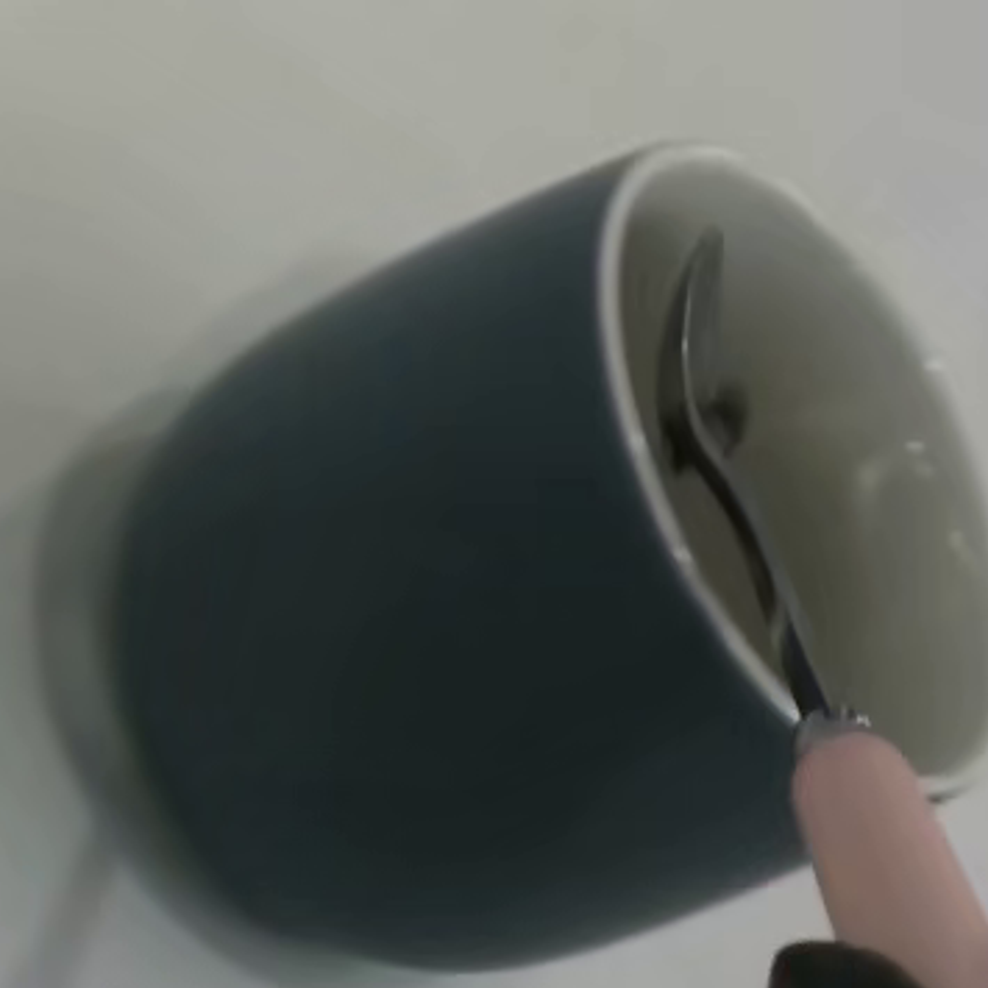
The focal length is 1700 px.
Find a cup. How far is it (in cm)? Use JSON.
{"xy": [455, 699], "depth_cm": 18.3}
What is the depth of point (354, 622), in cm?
18.8
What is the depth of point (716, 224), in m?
0.199
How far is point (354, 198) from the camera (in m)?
0.304
